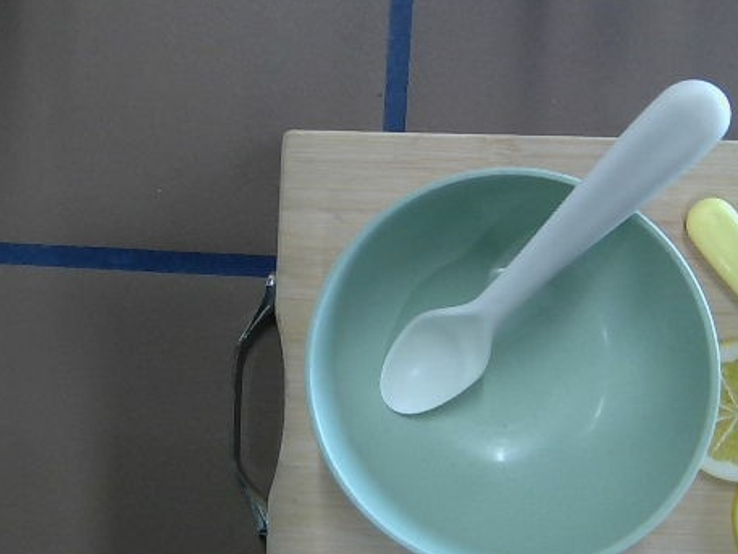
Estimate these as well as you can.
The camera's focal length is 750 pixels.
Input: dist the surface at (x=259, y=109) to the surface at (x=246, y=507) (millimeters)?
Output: roughly 182 mm
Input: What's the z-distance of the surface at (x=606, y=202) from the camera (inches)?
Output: Around 9.4 in.
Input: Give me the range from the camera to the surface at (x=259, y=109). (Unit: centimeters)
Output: I'd say 33.9 cm.
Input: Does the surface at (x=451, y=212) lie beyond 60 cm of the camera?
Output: no
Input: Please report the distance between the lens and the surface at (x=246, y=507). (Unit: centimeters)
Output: That's 34.1 cm.
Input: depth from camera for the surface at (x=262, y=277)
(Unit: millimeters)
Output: Its depth is about 340 mm.
